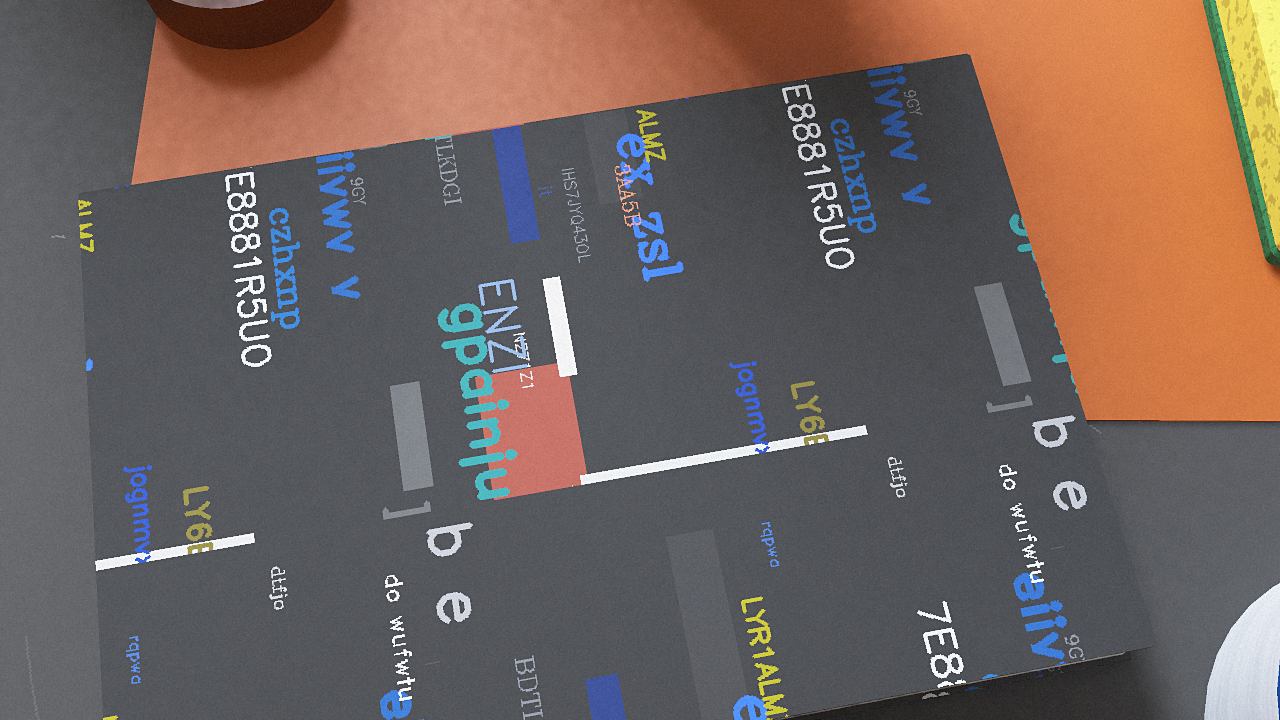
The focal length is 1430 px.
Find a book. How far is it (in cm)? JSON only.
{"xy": [596, 422], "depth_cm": 33.5}
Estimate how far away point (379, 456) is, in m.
0.331
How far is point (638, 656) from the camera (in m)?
0.315
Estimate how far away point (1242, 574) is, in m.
0.343
